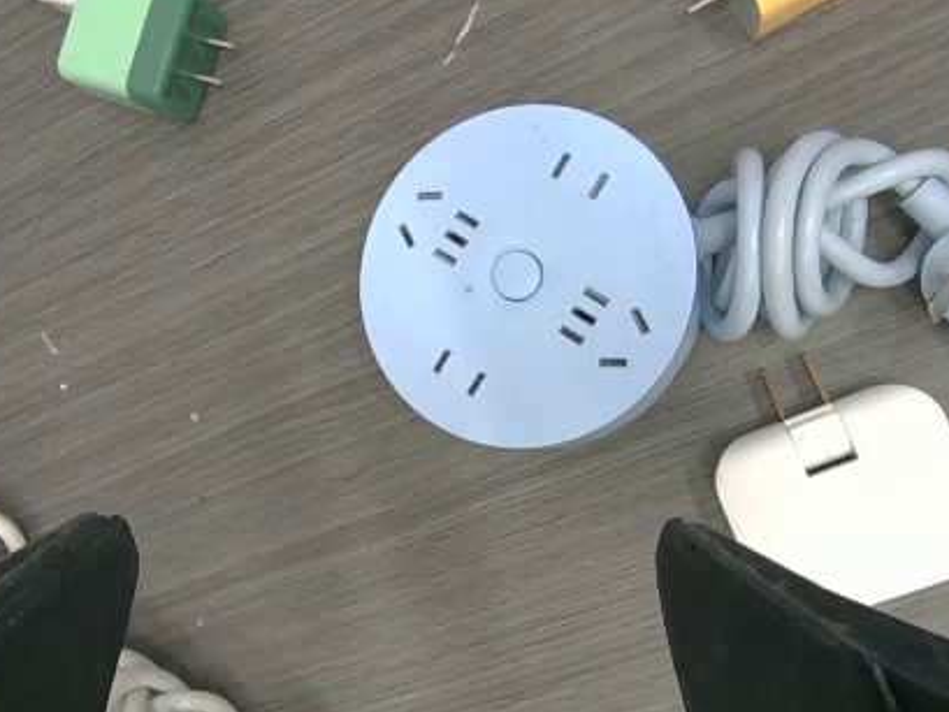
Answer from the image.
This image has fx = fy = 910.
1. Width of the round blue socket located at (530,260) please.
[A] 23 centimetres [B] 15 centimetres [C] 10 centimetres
C
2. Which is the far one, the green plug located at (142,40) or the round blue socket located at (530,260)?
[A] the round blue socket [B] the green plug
B
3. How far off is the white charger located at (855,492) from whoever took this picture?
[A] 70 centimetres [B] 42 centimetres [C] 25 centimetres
C
